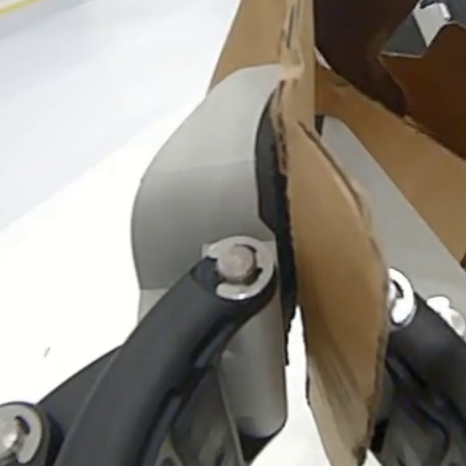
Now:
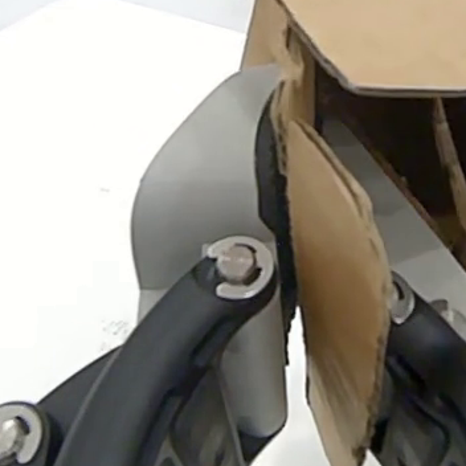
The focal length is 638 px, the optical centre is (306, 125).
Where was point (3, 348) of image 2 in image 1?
hidden
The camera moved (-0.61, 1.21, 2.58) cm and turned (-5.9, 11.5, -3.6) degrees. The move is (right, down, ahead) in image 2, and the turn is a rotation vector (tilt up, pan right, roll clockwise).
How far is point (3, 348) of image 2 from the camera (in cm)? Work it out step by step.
Same point in image 1: hidden, so can't triangulate
Depth ≈ 36.3 cm
